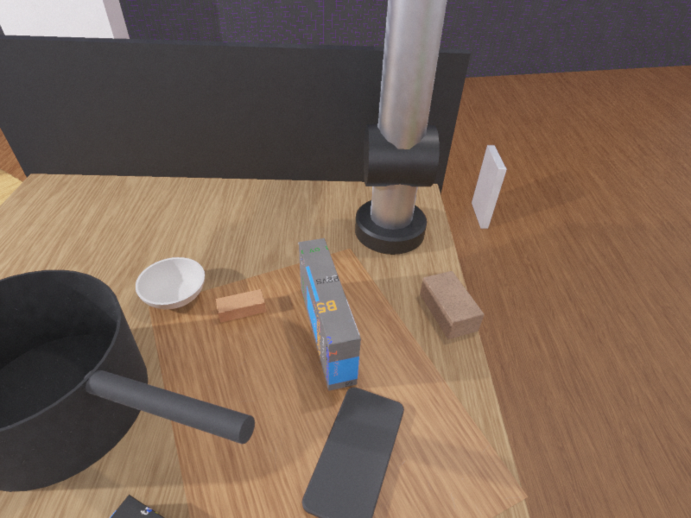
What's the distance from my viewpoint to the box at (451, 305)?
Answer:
About 59.0 centimeters.
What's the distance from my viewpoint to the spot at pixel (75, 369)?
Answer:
About 53.8 centimeters.
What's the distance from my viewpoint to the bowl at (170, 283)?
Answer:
About 64.7 centimeters.
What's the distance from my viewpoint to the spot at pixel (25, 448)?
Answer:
About 39.4 centimeters.
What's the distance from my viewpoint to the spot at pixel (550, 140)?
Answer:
About 242.8 centimeters.
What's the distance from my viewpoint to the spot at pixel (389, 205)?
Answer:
About 67.7 centimeters.
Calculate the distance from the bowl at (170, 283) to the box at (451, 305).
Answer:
About 39.9 centimeters.
